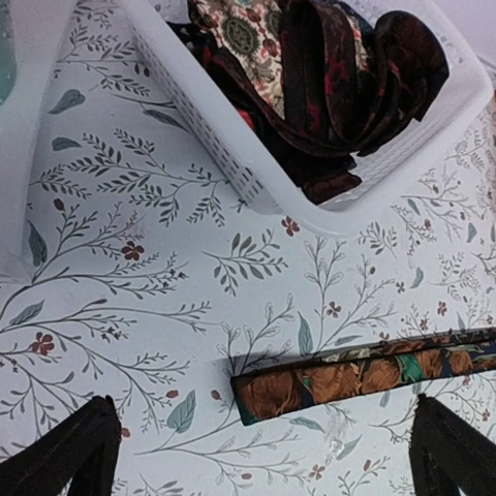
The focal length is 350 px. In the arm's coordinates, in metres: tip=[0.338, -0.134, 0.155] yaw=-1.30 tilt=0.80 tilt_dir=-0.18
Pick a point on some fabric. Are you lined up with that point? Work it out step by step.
Fabric: pixel (269, 393)
Going straight down, the gripper lands at: (175, 369)
Gap right in the image ≈ 0.064 m
Gap up in the image ≈ -0.017 m
Image right, in the arm's axes = (cos(yaw), sin(yaw)) = (cos(-1.30), sin(-1.30)) = (0.267, -0.964)
Image up, in the arm's axes = (-sin(yaw), cos(yaw)) = (0.964, 0.267)
Move = gap right * image right + gap up * image up = 0.064 * (0.267, -0.964) + (-0.017) * (0.964, 0.267) = (0.001, -0.066) m
Target = tip + move = (0.338, -0.134) + (0.001, -0.066) = (0.339, -0.200) m
Length of the move = sqrt(0.001^2 + (-0.066)^2) = 0.066 m
Lined up (within 0.02 m)? 0.066 >= 0.02, so no
